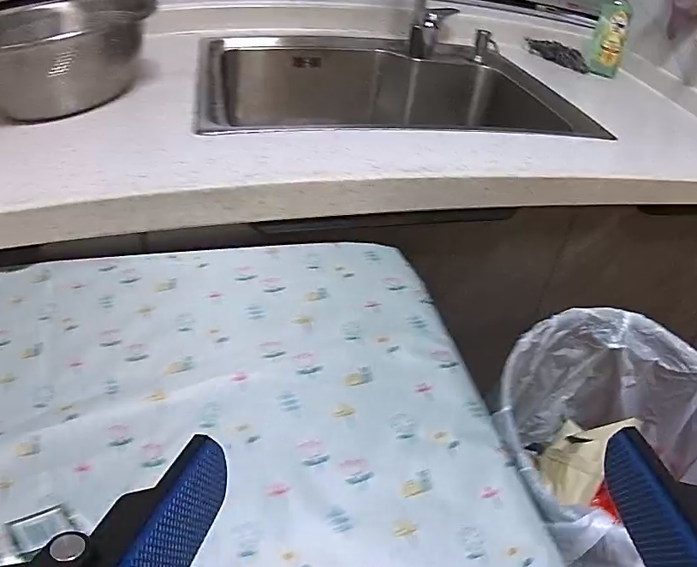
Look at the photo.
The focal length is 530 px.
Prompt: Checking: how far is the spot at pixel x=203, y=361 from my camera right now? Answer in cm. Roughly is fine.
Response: 39 centimeters.

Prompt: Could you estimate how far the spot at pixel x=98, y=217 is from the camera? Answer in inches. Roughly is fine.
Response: Somewhere near 17 inches.

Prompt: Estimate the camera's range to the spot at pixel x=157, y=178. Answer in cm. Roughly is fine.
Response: Approximately 46 centimeters.

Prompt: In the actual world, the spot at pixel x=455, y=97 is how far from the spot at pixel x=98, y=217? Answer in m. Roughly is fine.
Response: Around 0.71 meters.

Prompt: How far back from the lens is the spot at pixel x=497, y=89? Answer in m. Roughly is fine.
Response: 0.90 meters from the camera.

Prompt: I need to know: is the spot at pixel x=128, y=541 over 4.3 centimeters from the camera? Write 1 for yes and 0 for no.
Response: 1

